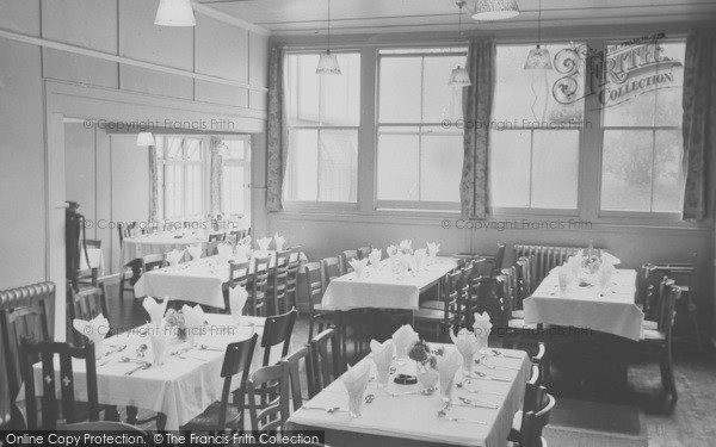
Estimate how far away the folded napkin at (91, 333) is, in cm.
514.8
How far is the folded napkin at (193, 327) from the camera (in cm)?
553.1
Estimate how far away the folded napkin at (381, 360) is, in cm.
450.0
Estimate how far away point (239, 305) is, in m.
6.230
